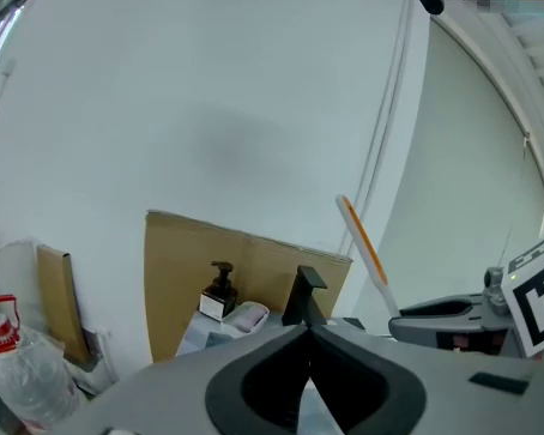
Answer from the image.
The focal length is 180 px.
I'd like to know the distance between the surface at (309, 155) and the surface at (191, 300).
0.541 meters.

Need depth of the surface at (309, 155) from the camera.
0.484 meters.

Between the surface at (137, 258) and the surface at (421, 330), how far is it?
0.664 meters.

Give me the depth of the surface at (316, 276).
0.393 meters.

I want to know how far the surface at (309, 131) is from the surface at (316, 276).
0.387 meters.

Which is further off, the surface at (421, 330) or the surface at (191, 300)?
The surface at (191, 300).

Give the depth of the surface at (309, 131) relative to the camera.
0.475 meters.

